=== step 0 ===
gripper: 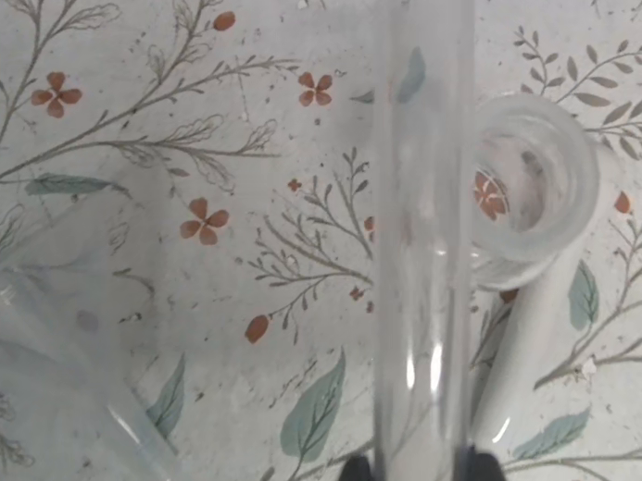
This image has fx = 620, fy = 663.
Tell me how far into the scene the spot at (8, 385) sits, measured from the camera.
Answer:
~8.2 inches
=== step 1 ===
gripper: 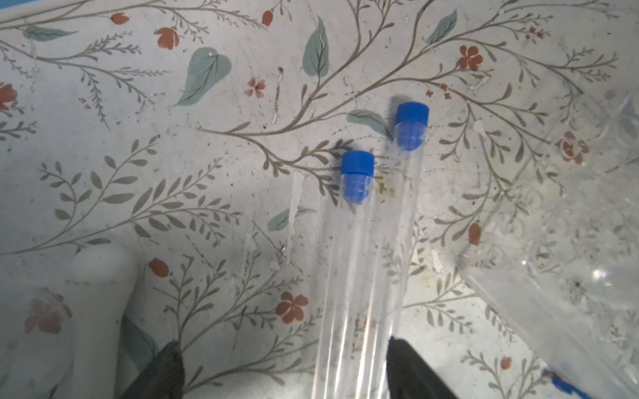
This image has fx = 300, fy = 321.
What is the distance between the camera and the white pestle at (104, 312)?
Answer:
~4.2 inches
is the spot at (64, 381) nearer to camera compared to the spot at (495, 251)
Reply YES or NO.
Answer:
YES
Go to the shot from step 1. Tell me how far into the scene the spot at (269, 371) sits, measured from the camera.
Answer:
~5.3 inches
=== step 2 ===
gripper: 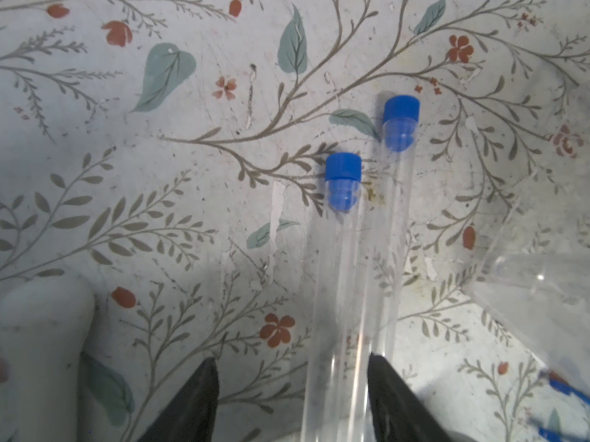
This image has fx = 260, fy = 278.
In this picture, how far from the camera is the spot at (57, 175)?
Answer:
~4.1 inches
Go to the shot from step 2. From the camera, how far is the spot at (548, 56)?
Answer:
~5.9 inches
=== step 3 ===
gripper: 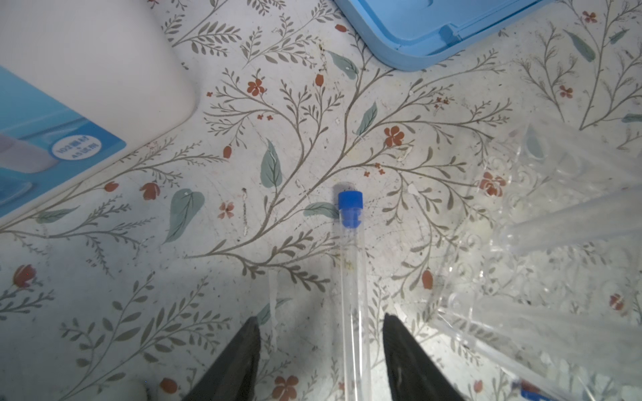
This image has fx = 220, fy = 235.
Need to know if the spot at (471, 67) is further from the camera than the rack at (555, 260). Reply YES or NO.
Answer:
YES
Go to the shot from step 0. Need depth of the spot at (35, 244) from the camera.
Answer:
~8.3 inches
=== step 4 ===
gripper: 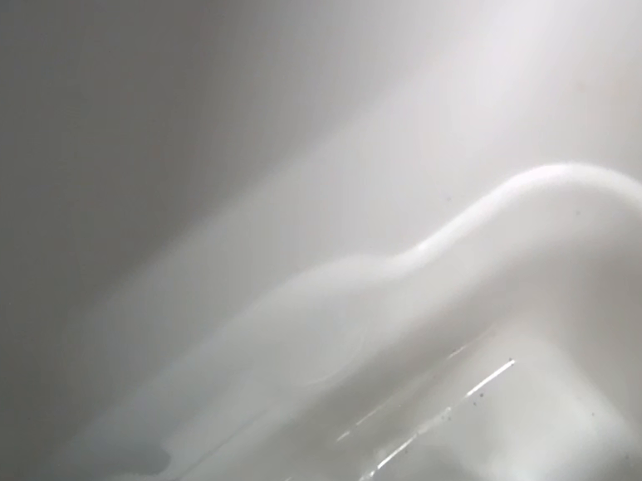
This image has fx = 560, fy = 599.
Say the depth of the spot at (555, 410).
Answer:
~6.5 inches
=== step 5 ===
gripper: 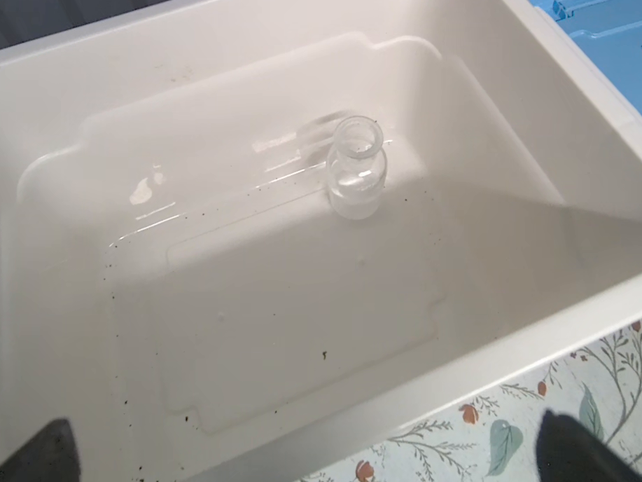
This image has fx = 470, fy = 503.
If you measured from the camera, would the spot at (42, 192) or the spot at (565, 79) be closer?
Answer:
The spot at (565, 79)
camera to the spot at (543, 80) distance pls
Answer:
~9.4 inches
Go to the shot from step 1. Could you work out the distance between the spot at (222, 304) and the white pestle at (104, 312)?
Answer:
~1.8 inches
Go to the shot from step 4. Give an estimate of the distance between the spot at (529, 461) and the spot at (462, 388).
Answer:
~1.1 inches
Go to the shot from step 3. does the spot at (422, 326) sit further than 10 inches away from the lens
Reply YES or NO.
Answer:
NO
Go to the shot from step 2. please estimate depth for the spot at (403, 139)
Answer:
~4.6 inches
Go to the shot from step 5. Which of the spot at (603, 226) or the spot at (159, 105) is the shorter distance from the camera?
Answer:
The spot at (603, 226)
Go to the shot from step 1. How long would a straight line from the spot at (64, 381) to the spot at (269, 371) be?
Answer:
~3.3 inches
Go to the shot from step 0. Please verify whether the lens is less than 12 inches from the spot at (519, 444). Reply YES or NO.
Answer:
YES
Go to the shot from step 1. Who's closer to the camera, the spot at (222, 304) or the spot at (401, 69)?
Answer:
The spot at (222, 304)
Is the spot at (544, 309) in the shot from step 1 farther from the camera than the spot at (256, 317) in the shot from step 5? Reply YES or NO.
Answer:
NO
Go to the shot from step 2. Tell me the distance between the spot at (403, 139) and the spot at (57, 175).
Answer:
~5.7 inches
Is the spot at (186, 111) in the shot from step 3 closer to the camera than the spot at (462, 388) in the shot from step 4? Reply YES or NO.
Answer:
YES
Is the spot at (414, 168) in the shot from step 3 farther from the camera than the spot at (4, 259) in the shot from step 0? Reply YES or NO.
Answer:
NO
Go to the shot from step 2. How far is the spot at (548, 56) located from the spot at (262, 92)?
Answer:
~6.5 inches
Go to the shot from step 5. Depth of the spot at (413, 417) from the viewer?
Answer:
~6.6 inches
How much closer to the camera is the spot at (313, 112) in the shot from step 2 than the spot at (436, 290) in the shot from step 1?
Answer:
1.5 inches
